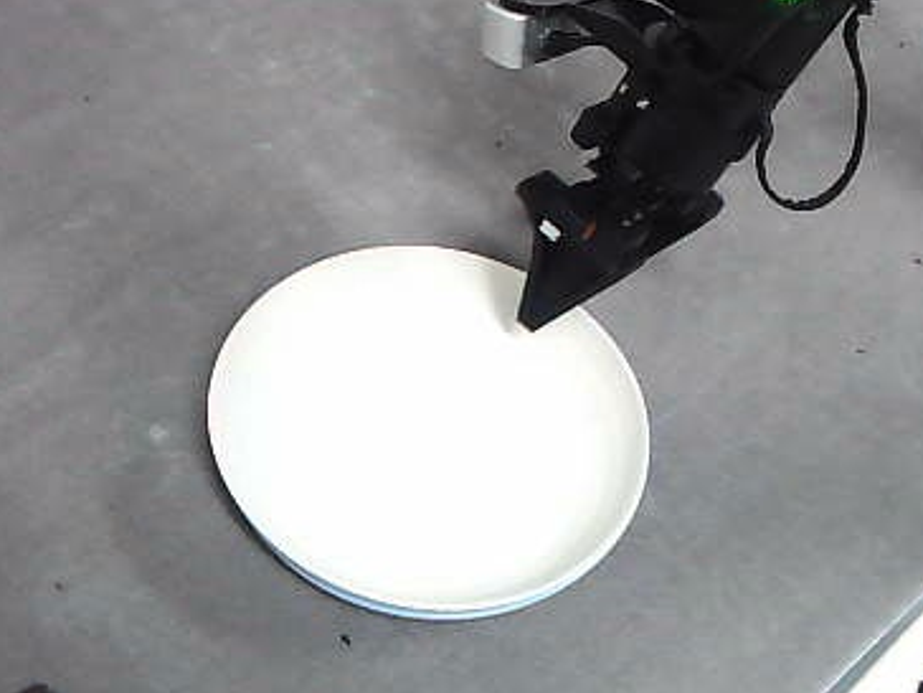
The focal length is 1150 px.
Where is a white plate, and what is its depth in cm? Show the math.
Position in the image: (442, 460)
Endpoints: (209, 432), (647, 432)
Size in the image = 647 - 209 = 438 px
Actual size ≈ 20.5 cm
Distance = focal length · actual size / size in the image = 1150 · 20.5 / 438 = 53.8 cm
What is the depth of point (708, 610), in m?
0.53
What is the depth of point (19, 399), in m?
0.54
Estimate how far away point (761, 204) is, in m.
0.66
